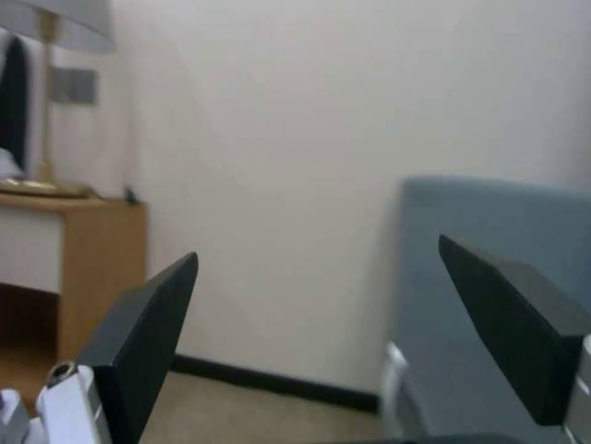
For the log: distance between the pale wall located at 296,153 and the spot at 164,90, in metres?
approx. 0.477 metres
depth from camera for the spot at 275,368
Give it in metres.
approx. 1.006 metres
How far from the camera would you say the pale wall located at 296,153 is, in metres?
approx. 0.963 metres
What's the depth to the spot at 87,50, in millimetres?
approx. 919 millimetres
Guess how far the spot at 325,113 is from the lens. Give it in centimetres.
approx. 94.4 centimetres
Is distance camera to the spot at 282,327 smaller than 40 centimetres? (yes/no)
no
